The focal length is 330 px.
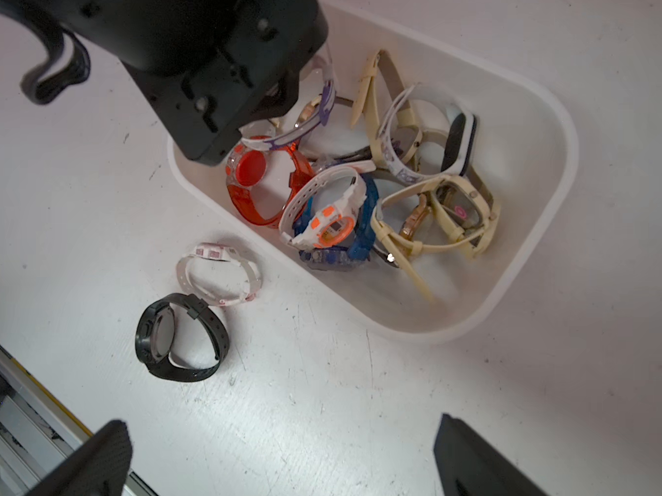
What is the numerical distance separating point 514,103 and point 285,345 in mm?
217

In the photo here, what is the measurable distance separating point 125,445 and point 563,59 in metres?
0.35

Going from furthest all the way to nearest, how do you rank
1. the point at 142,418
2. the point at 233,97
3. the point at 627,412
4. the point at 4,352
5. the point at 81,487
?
1. the point at 4,352
2. the point at 142,418
3. the point at 627,412
4. the point at 233,97
5. the point at 81,487

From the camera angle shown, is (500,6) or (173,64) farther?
(500,6)

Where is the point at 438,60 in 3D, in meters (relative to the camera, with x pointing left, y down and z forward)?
(-0.068, -0.114, 0.226)

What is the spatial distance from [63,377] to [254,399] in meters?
0.19

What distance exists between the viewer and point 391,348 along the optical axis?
24.8 cm

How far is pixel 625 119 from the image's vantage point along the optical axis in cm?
26.3

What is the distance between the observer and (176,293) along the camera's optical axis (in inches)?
9.98

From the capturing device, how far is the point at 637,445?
8.71 inches

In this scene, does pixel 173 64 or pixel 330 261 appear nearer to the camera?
pixel 173 64

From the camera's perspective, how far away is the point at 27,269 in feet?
0.99

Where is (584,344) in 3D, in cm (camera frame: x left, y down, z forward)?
(-16.2, 5.8, 23.6)

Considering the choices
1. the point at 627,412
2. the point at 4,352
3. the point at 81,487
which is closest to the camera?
the point at 81,487

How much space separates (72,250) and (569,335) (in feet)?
1.38

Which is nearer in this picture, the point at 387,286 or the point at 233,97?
the point at 233,97

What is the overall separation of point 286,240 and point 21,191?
0.33 metres

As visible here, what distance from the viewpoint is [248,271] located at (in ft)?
0.84

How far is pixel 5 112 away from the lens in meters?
0.35

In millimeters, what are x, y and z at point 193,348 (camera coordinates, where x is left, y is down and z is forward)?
(117, 79, 266)

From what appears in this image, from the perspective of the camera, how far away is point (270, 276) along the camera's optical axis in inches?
10.64

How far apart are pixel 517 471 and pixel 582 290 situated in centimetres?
20.5

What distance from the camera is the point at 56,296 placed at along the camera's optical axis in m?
0.29
